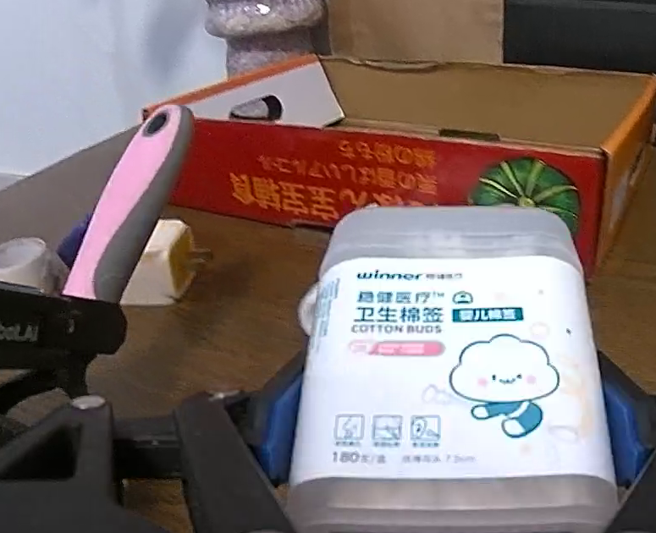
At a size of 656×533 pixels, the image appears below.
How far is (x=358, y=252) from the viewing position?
0.441 ft

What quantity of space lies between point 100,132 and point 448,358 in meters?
0.969

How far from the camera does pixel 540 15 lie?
485 millimetres

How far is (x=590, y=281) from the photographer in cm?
29.7

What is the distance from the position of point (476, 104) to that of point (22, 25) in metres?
0.851

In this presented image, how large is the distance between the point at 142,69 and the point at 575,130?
642mm

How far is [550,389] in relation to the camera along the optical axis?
0.333 ft

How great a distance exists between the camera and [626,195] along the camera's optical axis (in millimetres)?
346

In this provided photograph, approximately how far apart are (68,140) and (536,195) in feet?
3.046

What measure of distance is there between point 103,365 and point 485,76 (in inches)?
15.05

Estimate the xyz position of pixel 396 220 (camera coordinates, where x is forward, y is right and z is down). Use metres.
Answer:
(0.141, 0.015, -0.010)

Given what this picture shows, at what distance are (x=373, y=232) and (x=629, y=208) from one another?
0.965 ft

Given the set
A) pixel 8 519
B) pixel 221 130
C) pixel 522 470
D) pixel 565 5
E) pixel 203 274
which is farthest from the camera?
pixel 565 5

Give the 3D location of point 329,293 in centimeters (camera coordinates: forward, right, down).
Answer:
(12.7, 0.0, 0.6)

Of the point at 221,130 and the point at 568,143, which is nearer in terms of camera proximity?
the point at 221,130

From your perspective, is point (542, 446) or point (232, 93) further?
point (232, 93)

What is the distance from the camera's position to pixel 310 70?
57.3 cm

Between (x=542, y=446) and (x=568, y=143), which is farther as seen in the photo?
(x=568, y=143)

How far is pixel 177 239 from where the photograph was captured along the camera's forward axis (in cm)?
32.6

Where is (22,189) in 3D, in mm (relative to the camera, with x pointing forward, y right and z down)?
(545, -293, -66)

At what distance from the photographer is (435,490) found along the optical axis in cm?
9.2

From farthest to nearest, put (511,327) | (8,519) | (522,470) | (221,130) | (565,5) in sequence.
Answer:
(565,5) → (221,130) → (511,327) → (522,470) → (8,519)

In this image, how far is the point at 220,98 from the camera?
1.604 ft
